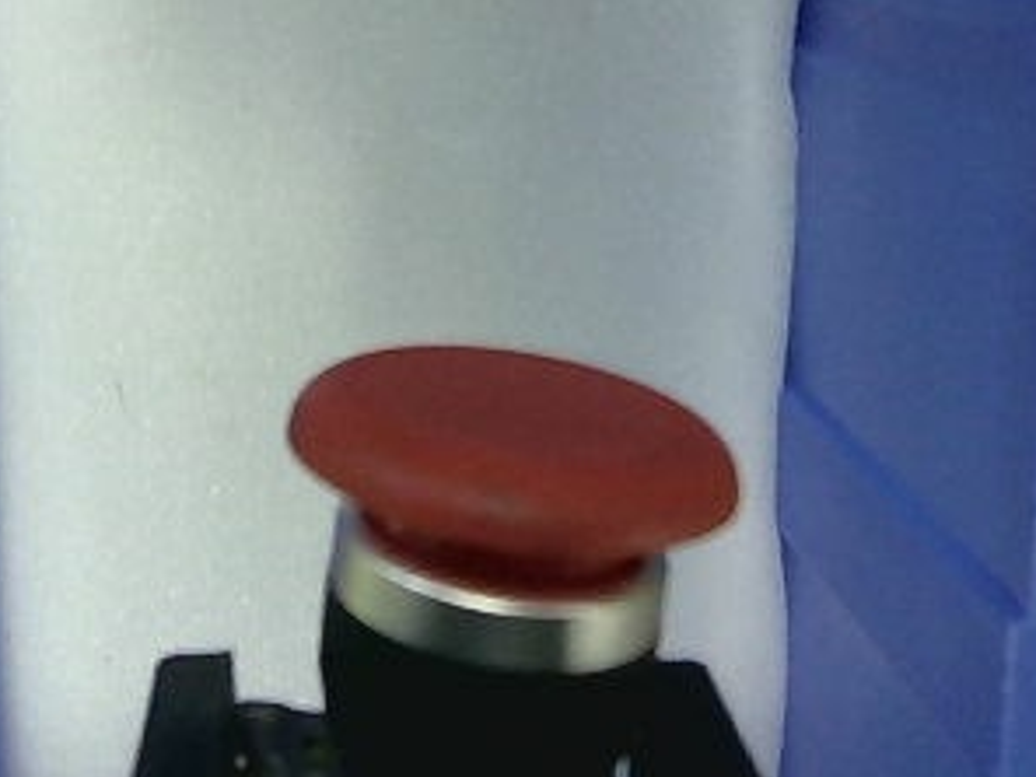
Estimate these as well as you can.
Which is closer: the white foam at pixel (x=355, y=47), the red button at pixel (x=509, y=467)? the red button
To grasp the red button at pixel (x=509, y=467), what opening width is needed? 4.0 cm
